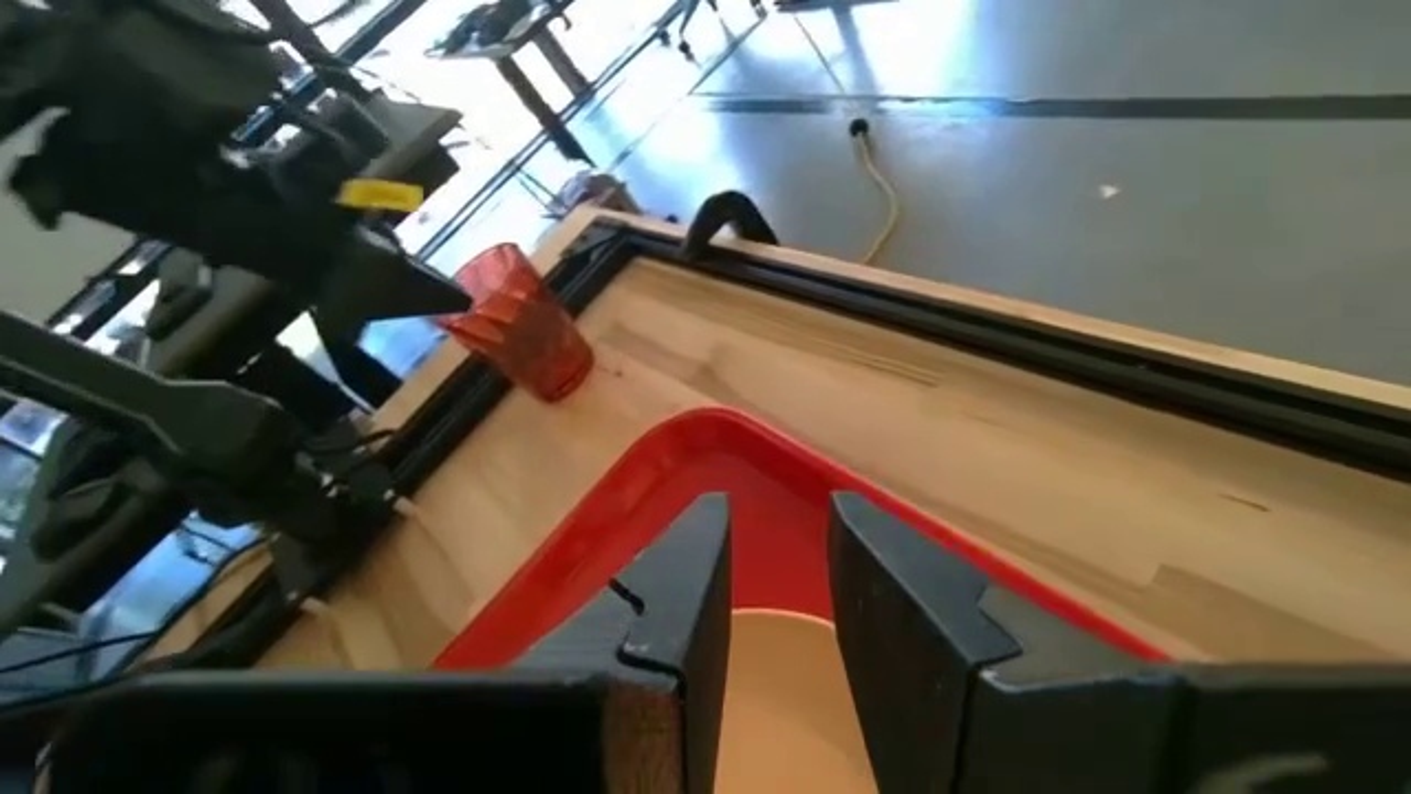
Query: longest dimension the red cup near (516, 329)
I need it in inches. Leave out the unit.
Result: 5.2
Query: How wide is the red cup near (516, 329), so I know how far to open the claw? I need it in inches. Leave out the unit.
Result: 2.8
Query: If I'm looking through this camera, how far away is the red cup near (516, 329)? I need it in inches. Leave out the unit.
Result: 22.1
